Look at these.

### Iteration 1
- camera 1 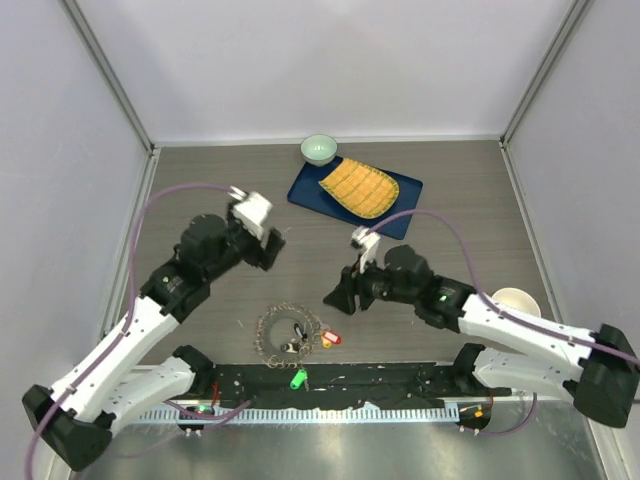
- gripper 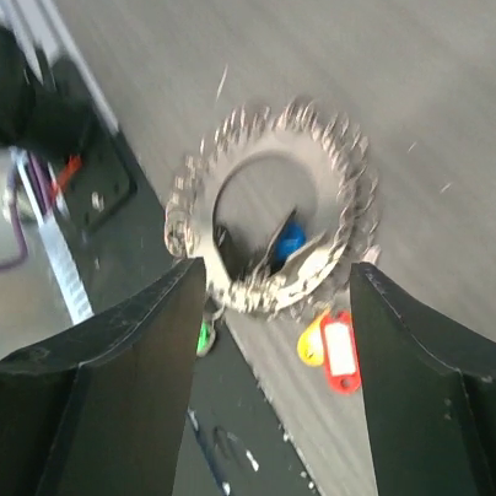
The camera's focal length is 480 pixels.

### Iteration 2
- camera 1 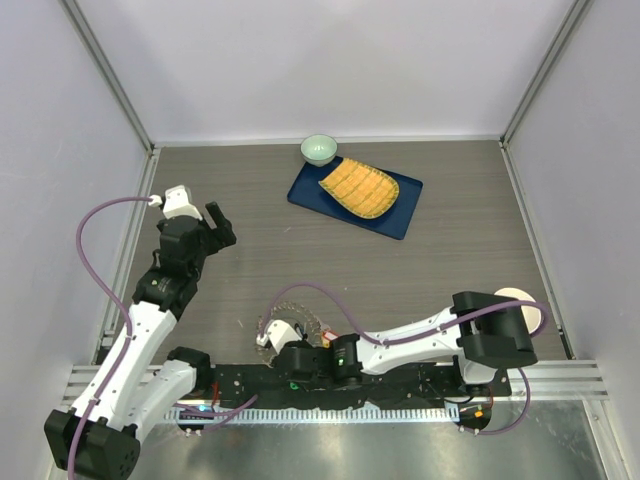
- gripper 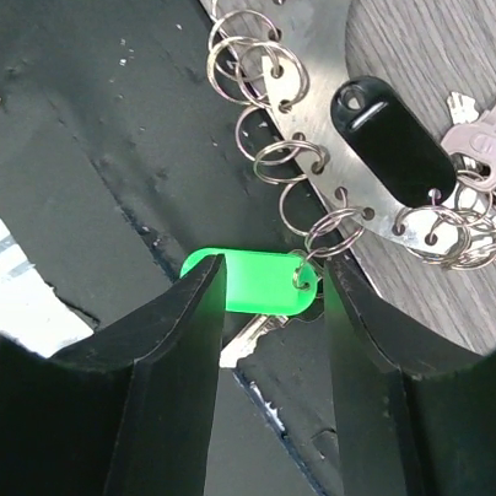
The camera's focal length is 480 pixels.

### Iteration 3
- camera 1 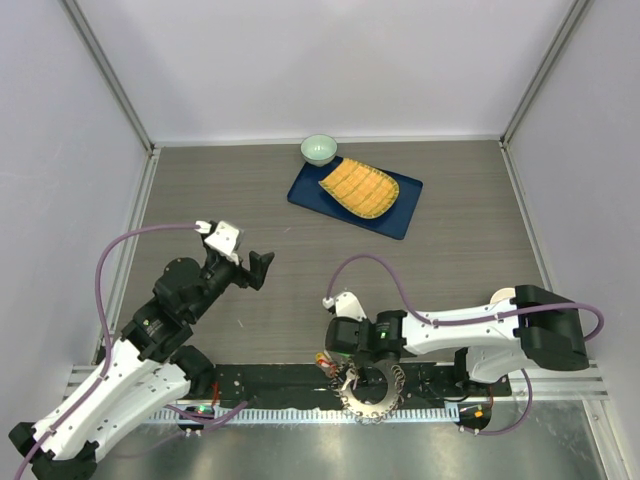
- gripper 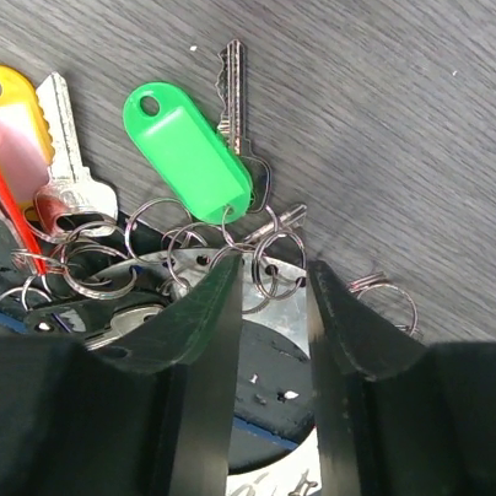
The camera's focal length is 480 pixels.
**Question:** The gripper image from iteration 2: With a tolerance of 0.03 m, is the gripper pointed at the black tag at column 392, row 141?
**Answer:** No

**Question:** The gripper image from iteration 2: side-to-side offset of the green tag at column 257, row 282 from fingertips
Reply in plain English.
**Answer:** The lateral move that lines the hand up with the green tag at column 257, row 282 is 0.006 m to the left.

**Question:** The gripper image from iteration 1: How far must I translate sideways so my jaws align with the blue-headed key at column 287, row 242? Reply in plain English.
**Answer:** Lining my fingers up with the blue-headed key at column 287, row 242 takes a sideways move of 0.006 m to the right.

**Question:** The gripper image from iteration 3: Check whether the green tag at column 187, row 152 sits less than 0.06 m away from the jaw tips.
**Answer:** Yes

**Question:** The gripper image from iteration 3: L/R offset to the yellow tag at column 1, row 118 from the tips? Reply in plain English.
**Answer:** Measured sideways from the fingers, the position of the yellow tag at column 1, row 118 is 0.079 m to the left.

